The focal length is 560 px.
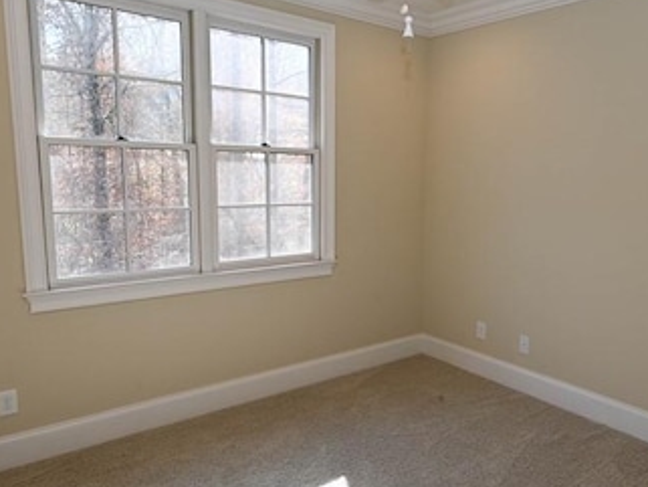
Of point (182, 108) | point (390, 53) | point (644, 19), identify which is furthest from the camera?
point (390, 53)

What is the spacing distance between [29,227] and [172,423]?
1.26 meters

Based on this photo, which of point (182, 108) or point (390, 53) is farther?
point (390, 53)

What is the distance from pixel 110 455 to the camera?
2971 millimetres

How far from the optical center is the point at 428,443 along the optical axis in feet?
9.55

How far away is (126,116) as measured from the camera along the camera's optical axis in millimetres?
3029

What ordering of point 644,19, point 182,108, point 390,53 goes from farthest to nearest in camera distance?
point 390,53 > point 182,108 > point 644,19

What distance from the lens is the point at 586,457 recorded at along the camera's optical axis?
8.72ft

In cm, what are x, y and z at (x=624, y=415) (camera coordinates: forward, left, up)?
(287, -166, -95)

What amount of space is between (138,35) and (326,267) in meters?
1.68

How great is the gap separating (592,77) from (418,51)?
54.3 inches

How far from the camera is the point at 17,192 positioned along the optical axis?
9.12ft

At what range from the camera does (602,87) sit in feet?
9.40

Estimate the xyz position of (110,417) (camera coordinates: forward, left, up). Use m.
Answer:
(3.10, 1.06, -0.89)

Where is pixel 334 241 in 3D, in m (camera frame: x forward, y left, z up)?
(3.73, -0.10, 0.01)

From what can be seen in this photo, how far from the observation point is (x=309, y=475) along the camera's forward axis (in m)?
2.68

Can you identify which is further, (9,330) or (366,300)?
(366,300)

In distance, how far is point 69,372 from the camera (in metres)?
3.00

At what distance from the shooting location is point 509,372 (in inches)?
139

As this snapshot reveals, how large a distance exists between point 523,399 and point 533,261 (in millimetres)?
862

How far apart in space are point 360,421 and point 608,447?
4.43 feet

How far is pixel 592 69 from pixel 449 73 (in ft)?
3.66
